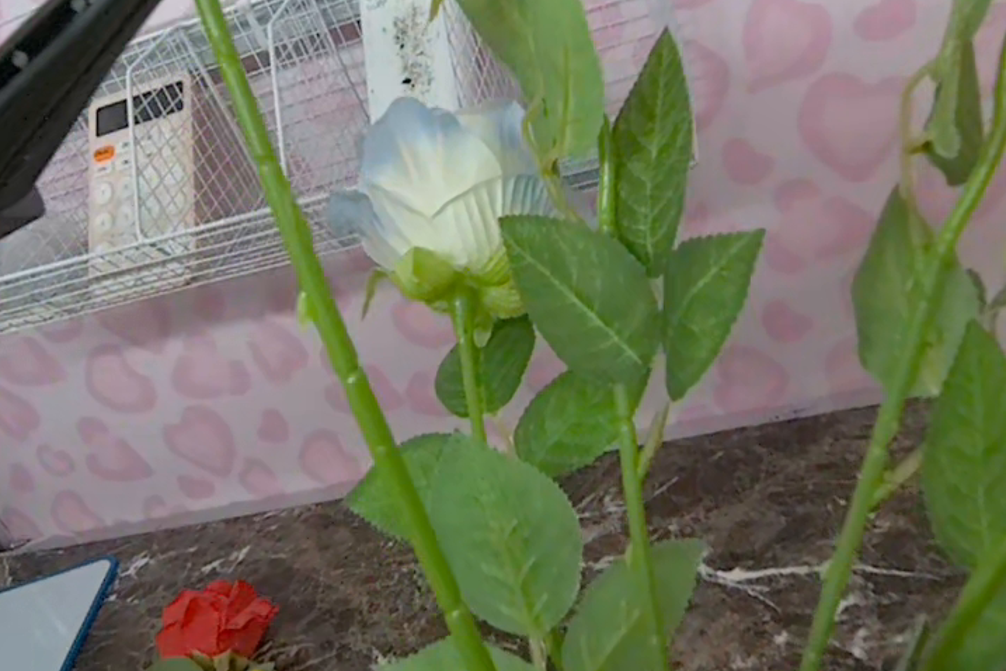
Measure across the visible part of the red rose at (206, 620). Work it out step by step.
Physical span ≈ 7.7 cm
Edge pixels: (163, 620), (271, 620)
Span in pixels = 271 - 163 = 108 px
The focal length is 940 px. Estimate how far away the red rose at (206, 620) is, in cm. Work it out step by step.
Distance = focal length × physical span / span in pixels = 940 × 7.7 / 108 = 67.0 cm
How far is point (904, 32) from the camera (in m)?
0.600
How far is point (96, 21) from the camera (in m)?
0.189
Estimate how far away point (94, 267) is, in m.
0.627
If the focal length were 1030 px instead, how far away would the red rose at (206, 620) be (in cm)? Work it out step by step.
Distance = focal length × physical span / span in pixels = 1030 × 7.7 / 108 = 73.4 cm
